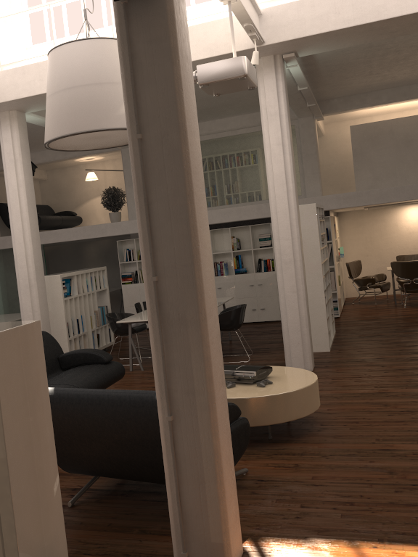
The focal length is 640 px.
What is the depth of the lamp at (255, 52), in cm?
896.9
